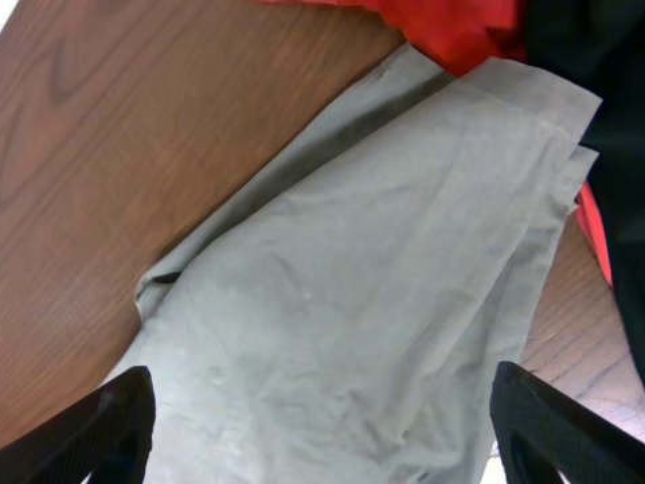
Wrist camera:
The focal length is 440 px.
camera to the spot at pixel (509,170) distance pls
It's roughly 0.228 meters from the lens.
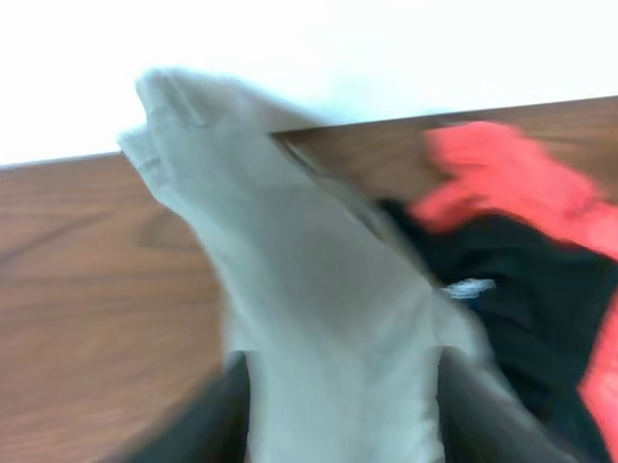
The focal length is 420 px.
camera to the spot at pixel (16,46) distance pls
It's roughly 0.280 meters from the lens.
